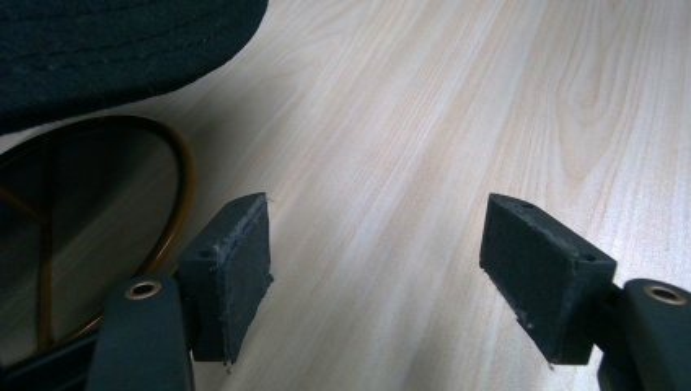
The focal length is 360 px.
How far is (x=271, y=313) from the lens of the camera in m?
0.140

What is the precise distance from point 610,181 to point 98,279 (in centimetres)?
23.3

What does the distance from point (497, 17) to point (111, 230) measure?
0.269m

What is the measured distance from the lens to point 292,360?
5.08 inches

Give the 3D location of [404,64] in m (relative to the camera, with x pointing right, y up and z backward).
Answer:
(0.037, 0.083, -0.223)

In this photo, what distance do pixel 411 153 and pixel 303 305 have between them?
3.55 inches

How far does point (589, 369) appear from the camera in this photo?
3.78 inches

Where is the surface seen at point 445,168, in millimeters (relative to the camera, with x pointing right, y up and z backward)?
(48, 13, -170)

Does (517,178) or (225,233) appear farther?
(517,178)

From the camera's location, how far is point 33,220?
185 mm

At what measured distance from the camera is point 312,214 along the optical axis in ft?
0.545

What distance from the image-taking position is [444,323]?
0.424 feet

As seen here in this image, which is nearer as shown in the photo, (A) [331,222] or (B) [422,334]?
(B) [422,334]

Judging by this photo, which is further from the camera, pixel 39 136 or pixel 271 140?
pixel 39 136

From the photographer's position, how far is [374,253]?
150 mm

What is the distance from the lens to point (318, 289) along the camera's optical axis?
0.144m

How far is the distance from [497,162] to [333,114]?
0.304 feet
